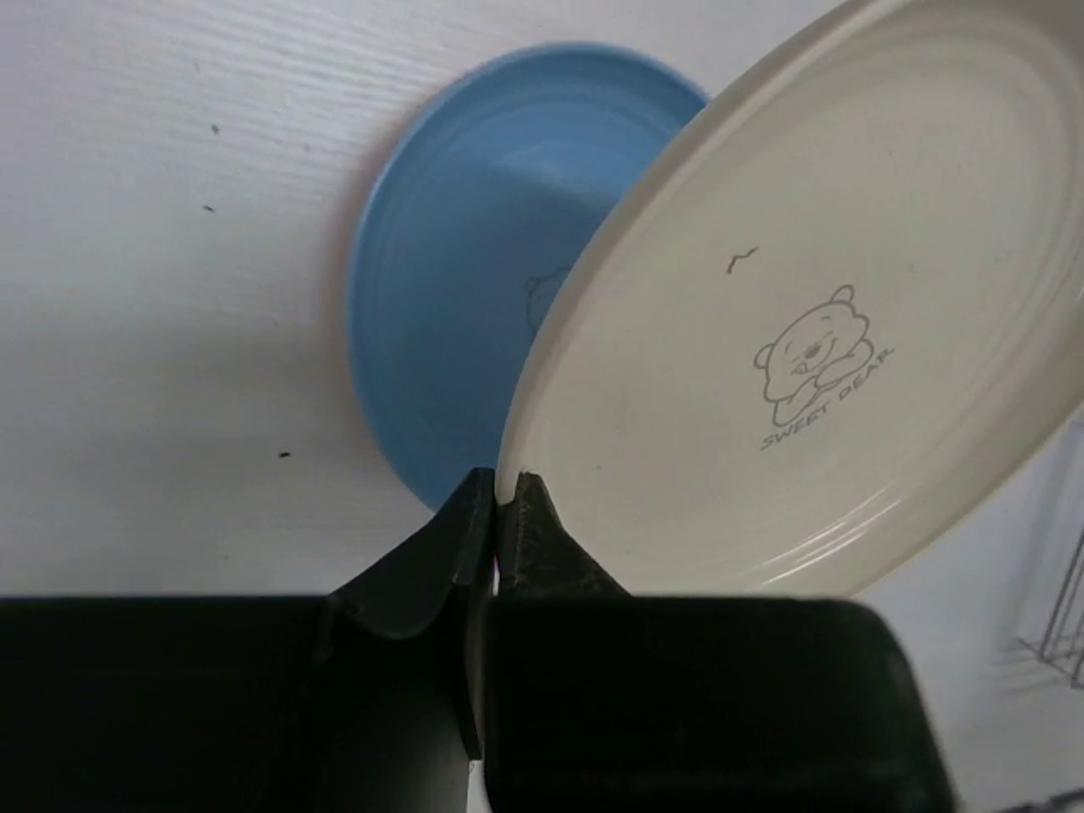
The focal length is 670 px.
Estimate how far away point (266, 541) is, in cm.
27.4
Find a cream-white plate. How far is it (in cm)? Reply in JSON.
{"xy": [813, 339], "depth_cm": 16.8}
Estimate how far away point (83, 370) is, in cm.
23.2
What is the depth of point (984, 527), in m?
0.481
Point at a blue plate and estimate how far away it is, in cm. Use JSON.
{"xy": [458, 254], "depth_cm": 26.4}
